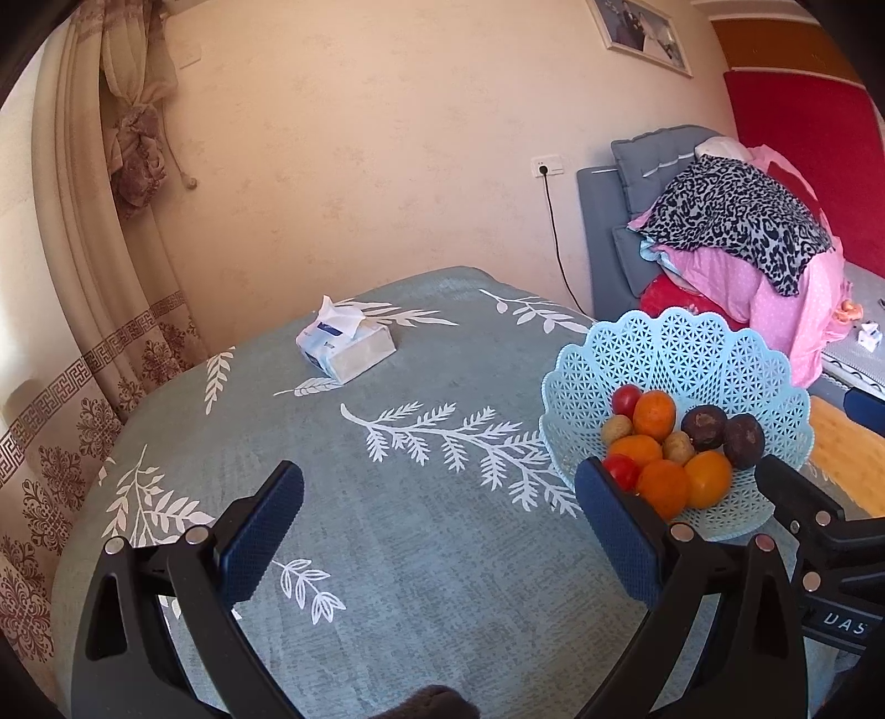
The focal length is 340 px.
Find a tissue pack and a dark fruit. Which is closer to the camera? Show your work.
Tissue pack: pixel (345, 343), depth ≈ 40.7 cm
Dark fruit: pixel (705, 423), depth ≈ 19.2 cm
Compare the depths: 19.2 < 40.7
Closer to the camera: dark fruit
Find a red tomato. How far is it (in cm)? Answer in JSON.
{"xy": [622, 468], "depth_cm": 17.8}
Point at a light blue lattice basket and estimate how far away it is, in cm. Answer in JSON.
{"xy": [686, 355], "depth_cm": 25.2}
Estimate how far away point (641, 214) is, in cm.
124.6
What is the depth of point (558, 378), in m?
0.258
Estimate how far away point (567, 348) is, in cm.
26.7
